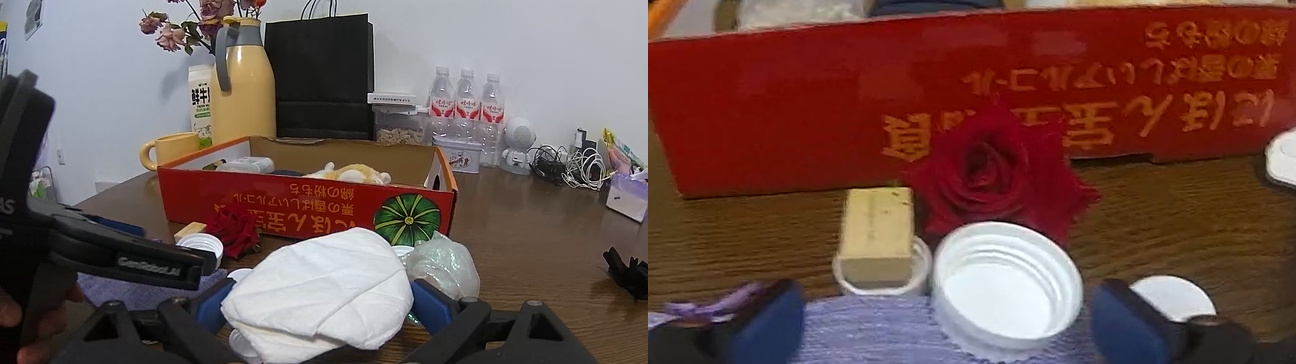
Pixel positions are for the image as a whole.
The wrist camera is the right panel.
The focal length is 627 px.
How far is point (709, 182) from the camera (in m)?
0.231
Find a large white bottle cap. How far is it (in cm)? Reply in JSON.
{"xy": [1007, 292], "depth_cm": 16.1}
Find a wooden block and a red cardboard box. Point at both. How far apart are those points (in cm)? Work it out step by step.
Wooden block: at (877, 230), depth ≈ 18.6 cm
Red cardboard box: at (1036, 86), depth ≈ 21.4 cm
Offset across the image ≈ 6.9 cm
Depth offset = 21.4 - 18.6 = 2.8 cm
Distance = sqrt(offset across the image^2 + depth offset^2) = sqrt(6.9^2 + 2.8^2) = 7.4 cm
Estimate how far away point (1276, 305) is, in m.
0.177
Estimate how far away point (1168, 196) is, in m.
0.226
